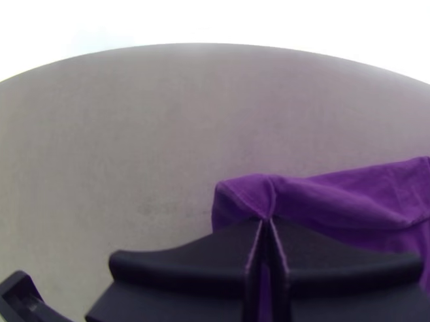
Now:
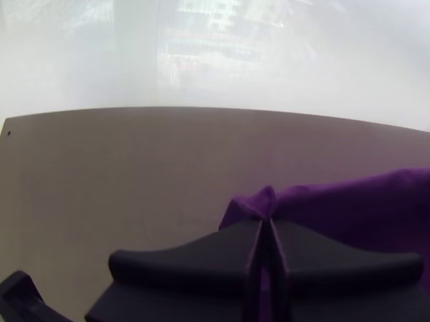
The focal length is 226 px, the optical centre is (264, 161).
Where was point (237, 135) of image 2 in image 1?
[228, 79]
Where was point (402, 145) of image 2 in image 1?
[428, 104]
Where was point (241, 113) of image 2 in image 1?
[234, 49]
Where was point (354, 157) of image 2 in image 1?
[380, 114]
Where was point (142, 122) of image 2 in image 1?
[97, 72]
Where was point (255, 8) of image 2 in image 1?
out of view
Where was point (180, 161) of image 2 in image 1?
[144, 121]
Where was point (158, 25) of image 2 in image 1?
out of view
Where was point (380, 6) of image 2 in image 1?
out of view
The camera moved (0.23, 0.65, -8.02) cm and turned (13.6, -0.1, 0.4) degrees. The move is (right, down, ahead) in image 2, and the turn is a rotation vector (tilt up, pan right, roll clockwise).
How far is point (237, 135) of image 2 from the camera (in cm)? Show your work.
Same point in image 1: (228, 79)
Lens distortion: too large to triangulate
Depth by eye: about 27.2 cm
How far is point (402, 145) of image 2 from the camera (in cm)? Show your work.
Same point in image 1: (428, 104)
Lens distortion: too large to triangulate
Depth by eye: about 40.6 cm
